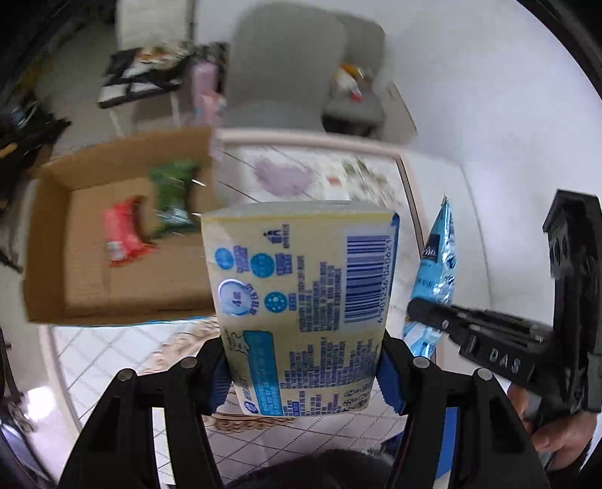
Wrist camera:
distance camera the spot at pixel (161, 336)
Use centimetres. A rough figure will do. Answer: About 29 cm
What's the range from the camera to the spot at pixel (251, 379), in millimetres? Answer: About 88 mm
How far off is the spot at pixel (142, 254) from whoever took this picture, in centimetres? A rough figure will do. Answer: About 30 cm
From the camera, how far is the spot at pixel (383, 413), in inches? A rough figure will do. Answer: About 14 in
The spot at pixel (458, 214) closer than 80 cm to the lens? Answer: Yes
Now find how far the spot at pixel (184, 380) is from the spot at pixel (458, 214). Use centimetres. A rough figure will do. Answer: About 69 cm
